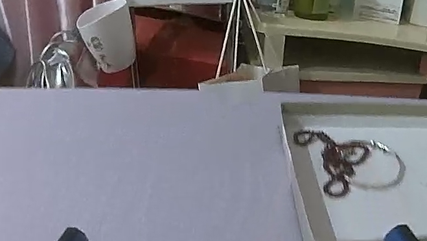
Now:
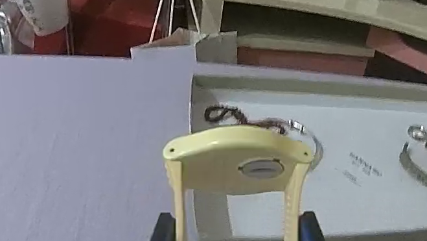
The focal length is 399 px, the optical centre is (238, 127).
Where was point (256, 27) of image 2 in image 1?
[315, 60]
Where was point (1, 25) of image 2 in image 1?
[63, 64]
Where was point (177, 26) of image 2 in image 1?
[240, 62]
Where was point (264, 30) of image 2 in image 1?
[322, 63]
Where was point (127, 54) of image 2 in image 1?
[196, 89]
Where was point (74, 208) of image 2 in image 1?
[182, 226]
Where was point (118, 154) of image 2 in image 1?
[217, 177]
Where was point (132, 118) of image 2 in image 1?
[224, 144]
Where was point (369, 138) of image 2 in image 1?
out of view
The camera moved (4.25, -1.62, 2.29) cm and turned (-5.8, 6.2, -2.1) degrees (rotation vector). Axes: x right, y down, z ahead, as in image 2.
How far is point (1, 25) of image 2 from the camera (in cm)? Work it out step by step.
Same point in image 1: (63, 64)
Lens distortion: too large to triangulate
Estimated depth ≈ 71.8 cm
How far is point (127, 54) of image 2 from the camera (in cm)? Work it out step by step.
Same point in image 1: (196, 89)
Lens distortion: small
Corrected for the turn = (196, 89) rotated by (5.8, -6.2, 2.1) degrees = (153, 44)
Parallax in x = 153 - 127 = 26 px
Pixels from centre = 153 - 238 = -85 px
Depth = (focal length · move right - pixels from centre · move ahead) / parallax = (399 · 4.25 - (-85) · 2.29) / 26 = (1695.75 - (-194.65)) / 26 = 1890.4 / 26 = 72.7 cm
